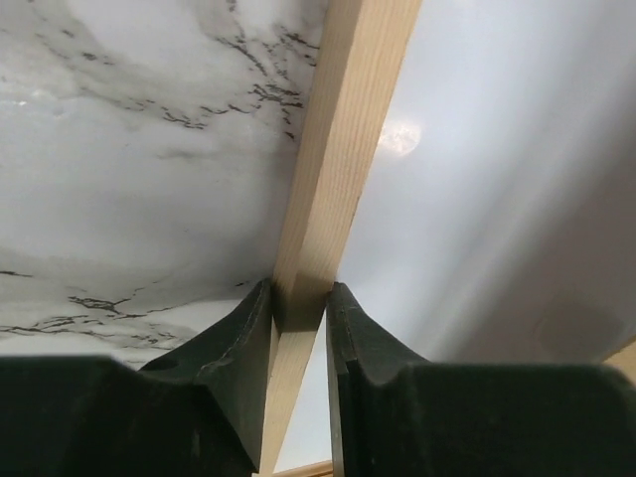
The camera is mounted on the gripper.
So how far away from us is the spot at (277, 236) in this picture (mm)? ~139mm.
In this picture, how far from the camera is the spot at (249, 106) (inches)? ~4.3in.
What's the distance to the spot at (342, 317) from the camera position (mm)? ~106mm.
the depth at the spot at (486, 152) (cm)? ~14.7cm.
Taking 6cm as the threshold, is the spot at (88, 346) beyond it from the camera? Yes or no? Yes.
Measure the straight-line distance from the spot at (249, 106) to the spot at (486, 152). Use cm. ~9.1cm.
